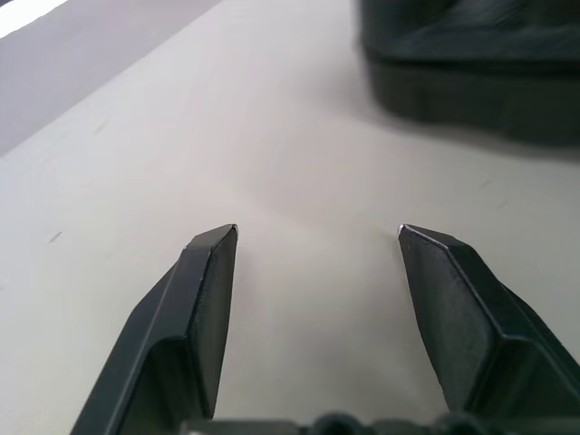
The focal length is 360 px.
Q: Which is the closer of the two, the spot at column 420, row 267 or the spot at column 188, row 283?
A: Out of the spot at column 420, row 267 and the spot at column 188, row 283, closest to the camera is the spot at column 188, row 283.
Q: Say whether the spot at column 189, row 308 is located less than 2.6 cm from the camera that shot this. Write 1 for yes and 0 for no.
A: 0
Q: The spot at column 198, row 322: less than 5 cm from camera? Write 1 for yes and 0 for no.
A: 0
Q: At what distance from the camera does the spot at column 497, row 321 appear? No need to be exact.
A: From the lens, the spot at column 497, row 321 is about 6 cm away.
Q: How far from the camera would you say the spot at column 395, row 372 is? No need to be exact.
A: The distance between the lens and the spot at column 395, row 372 is 8 cm.
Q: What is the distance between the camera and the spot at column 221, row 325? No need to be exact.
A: The spot at column 221, row 325 has a depth from the camera of 8 cm.
